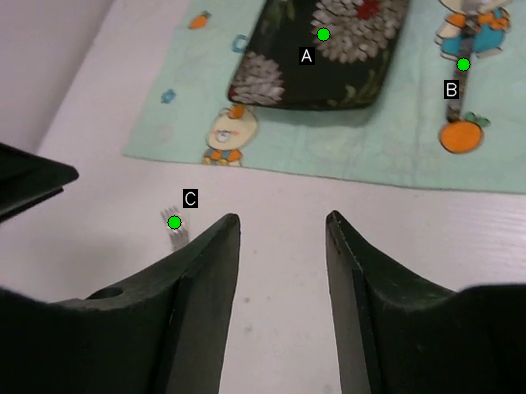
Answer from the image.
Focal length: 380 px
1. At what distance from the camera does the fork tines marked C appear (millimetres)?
Approx. 449 mm
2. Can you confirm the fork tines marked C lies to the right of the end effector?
No
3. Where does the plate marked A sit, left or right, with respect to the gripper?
Right
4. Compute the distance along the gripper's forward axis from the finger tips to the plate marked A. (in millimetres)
Approx. 328 mm
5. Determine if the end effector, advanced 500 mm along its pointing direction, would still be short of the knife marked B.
No
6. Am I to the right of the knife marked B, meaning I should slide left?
No
